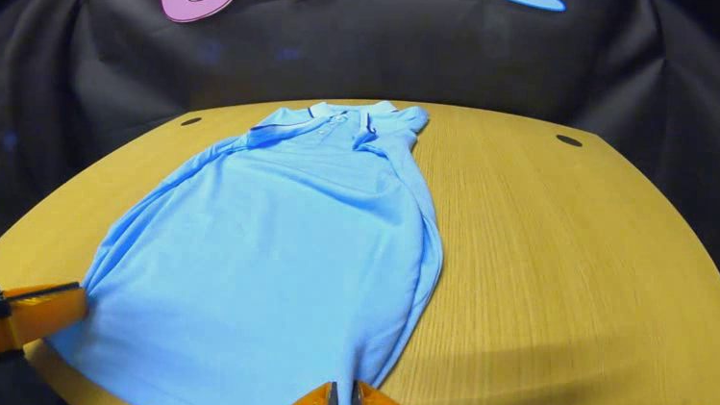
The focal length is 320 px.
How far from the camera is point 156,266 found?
0.697 ft

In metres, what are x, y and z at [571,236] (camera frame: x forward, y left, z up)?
(0.243, -0.202, -0.025)

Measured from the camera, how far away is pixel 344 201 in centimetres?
28.6

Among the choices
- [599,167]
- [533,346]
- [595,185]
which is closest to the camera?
[533,346]

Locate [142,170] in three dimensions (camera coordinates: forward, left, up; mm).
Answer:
(416, 352, 79)

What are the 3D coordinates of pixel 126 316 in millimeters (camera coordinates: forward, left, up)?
(164, 174, -86)

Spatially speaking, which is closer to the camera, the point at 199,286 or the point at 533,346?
the point at 533,346

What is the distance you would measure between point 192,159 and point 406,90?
1.656ft

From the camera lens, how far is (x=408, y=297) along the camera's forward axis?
181mm

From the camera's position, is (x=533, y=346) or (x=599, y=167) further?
(x=599, y=167)

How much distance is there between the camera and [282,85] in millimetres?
705

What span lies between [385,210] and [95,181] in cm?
53.3

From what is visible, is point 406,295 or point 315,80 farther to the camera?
point 315,80

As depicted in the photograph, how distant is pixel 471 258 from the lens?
0.219 meters

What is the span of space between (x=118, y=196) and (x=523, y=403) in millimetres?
513

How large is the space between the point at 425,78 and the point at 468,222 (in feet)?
1.738

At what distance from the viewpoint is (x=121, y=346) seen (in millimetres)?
141

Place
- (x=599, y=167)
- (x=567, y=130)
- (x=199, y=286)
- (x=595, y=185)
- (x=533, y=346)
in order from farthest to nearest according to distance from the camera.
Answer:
1. (x=567, y=130)
2. (x=599, y=167)
3. (x=595, y=185)
4. (x=199, y=286)
5. (x=533, y=346)

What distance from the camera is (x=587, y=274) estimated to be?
198mm

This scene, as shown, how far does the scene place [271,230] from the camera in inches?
9.94

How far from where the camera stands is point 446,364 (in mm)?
143

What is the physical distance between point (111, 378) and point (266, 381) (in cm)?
11.4

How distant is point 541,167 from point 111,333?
0.524 m
